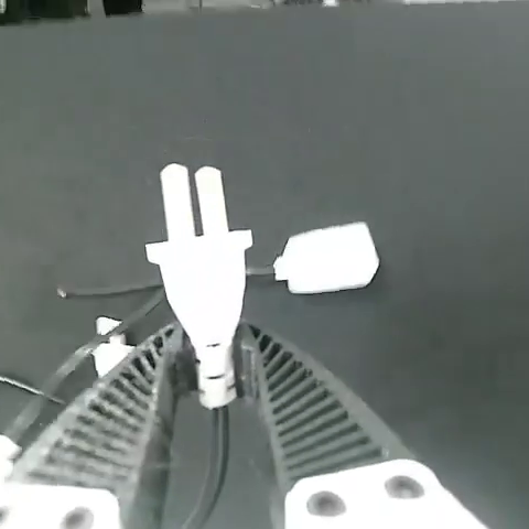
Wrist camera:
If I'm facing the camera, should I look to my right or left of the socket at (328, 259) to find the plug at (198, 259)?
Right

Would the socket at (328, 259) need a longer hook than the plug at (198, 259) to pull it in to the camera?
Yes

